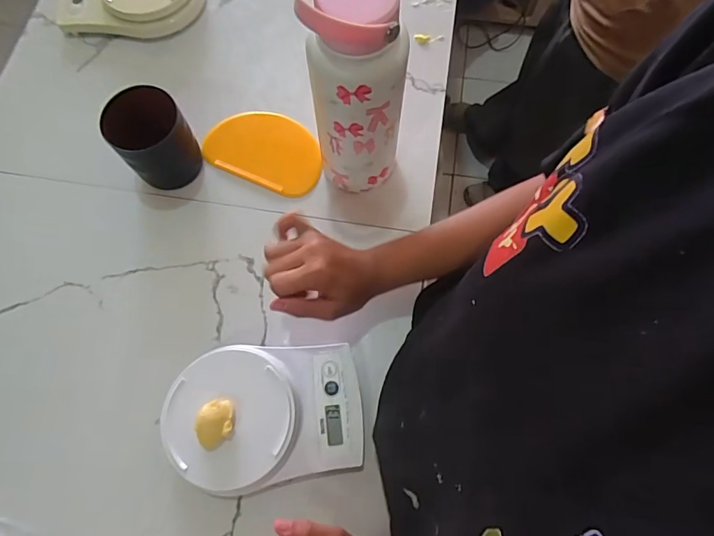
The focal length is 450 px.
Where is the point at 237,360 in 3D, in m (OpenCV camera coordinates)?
(-0.118, 0.091, 0.450)

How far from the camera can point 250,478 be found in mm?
413

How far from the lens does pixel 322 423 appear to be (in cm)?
44.9

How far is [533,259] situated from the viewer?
204 millimetres

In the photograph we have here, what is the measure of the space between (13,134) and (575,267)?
26.67 inches

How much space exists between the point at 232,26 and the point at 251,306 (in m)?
0.401

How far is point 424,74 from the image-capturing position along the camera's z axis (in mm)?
609

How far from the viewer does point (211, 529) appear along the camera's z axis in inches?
17.18

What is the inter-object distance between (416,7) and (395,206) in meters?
0.317

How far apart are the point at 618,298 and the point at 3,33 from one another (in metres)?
2.487

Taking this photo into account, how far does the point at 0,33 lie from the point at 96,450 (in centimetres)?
216.3

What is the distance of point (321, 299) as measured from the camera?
415 millimetres

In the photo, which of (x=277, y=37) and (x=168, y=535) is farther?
(x=277, y=37)

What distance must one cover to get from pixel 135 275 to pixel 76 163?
175 millimetres

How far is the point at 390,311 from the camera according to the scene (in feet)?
1.644

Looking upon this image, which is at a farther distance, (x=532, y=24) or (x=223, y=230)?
(x=532, y=24)

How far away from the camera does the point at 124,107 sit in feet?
1.565

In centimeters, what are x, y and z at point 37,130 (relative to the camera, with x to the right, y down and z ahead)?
(-40.9, -17.6, 58.2)

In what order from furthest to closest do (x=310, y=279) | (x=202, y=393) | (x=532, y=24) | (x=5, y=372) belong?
(x=532, y=24)
(x=5, y=372)
(x=202, y=393)
(x=310, y=279)

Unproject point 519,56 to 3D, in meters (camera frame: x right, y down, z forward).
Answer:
(0.600, -0.780, 1.678)

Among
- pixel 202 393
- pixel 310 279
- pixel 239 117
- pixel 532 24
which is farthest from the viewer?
pixel 532 24

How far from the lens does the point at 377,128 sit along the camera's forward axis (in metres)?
0.438
